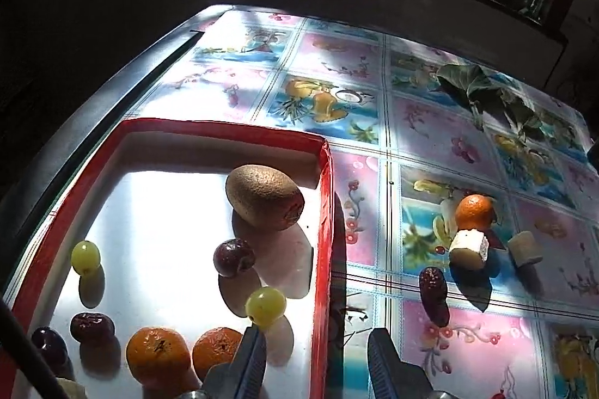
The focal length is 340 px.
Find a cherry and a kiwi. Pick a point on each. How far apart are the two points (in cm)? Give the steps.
Cherry: at (233, 257), depth ≈ 21.1 cm
Kiwi: at (264, 197), depth ≈ 22.1 cm
Offset across the image ≈ 4.4 cm
Depth offset = 22.1 - 21.1 = 1.0 cm
Straight-line distance = √(offset across the image² + depth offset²) = √(4.4² + 1.0²) = 4.5 cm
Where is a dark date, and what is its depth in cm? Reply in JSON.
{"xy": [432, 286], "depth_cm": 23.1}
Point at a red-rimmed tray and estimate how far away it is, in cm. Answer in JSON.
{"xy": [324, 229], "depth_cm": 23.5}
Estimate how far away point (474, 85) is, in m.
0.46
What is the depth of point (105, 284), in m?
0.20
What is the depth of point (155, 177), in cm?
26.8
